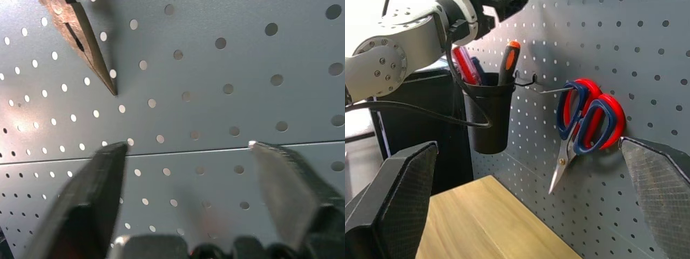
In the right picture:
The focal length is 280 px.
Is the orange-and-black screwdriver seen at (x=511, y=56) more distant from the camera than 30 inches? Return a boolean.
False
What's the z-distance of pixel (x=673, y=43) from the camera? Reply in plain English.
9.6 inches.
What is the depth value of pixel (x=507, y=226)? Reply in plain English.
Depth: 20.1 inches.
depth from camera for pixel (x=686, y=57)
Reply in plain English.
That's 9.4 inches.
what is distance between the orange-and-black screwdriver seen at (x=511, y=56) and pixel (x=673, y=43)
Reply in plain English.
approx 7.6 inches
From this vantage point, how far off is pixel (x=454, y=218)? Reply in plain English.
Depth: 21.1 inches.
